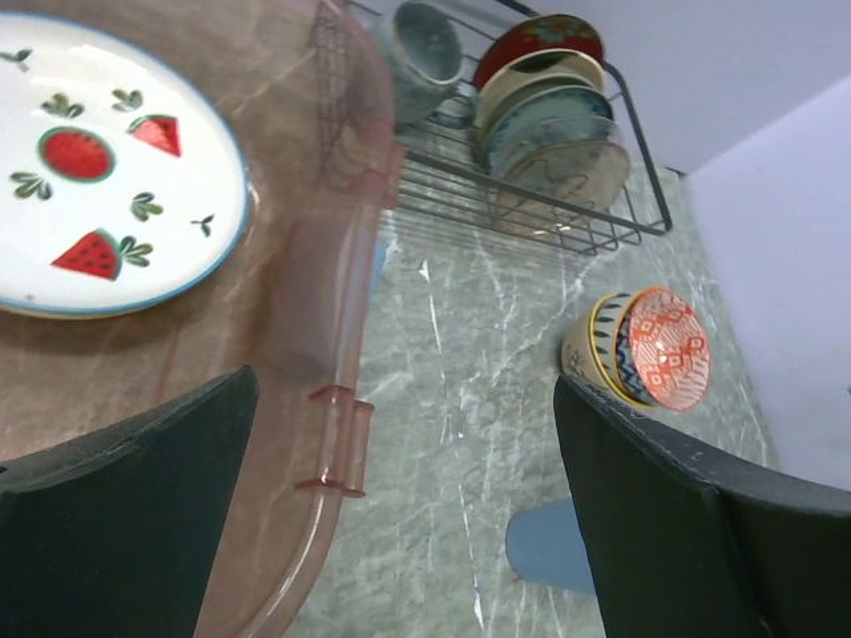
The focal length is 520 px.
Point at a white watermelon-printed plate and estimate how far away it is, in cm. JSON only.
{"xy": [125, 200], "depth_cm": 33.2}
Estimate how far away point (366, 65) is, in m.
0.338
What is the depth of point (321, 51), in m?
0.545
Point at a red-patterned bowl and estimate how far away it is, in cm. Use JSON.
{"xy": [545, 32], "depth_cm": 54.3}
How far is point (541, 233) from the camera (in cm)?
64.1
